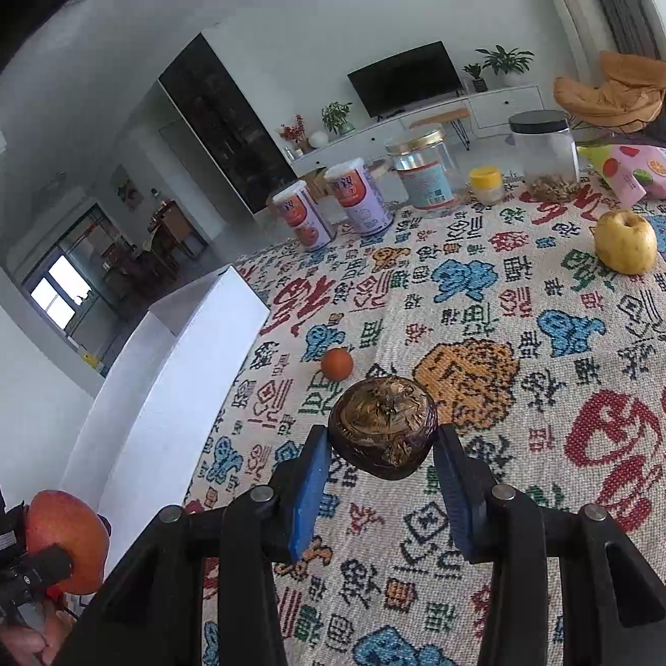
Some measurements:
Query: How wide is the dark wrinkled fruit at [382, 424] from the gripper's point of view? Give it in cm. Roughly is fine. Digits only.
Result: 4
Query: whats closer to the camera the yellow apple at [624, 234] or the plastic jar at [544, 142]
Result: yellow apple
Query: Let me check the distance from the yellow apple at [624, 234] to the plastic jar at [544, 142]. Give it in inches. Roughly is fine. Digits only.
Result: 7
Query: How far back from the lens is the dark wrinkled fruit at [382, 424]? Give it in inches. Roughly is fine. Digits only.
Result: 4
